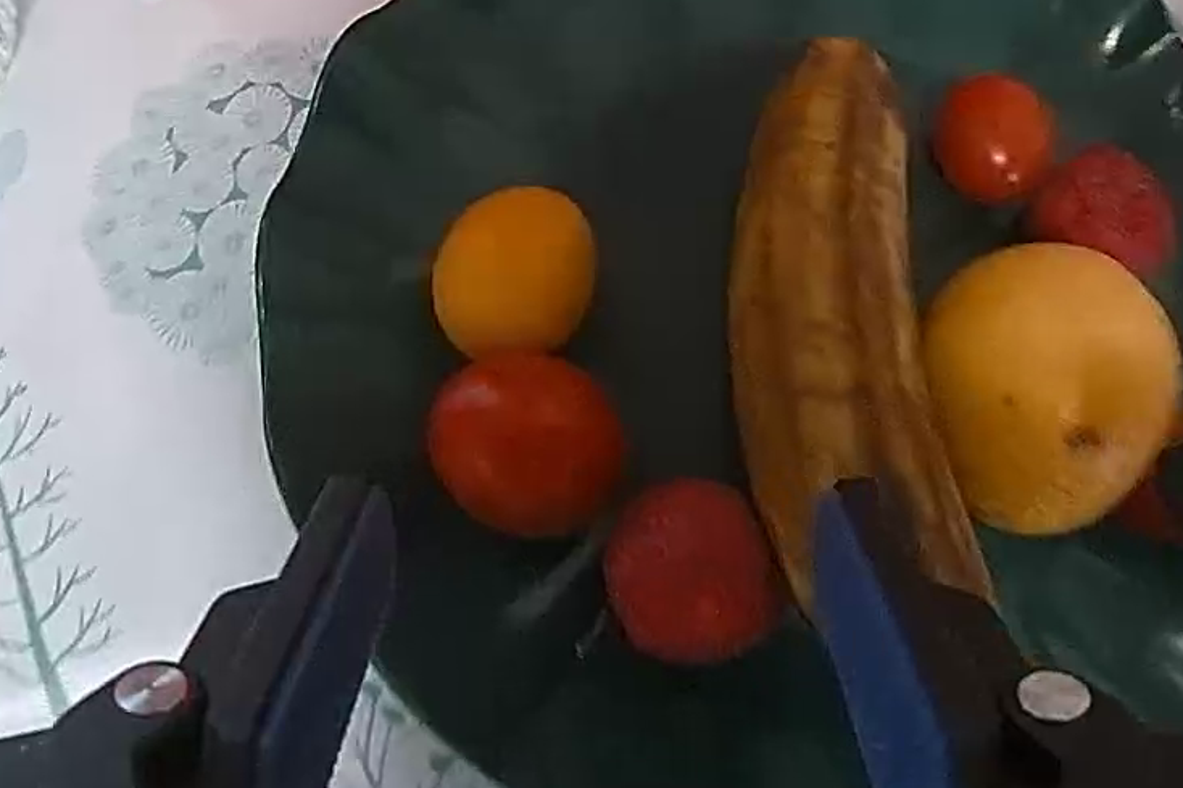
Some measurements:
Which side of the image, left or right, is farther from the banana?
Answer:
left
To protect a centred gripper from the banana, on which side should a bumper pad go, right or left?
Answer:
right
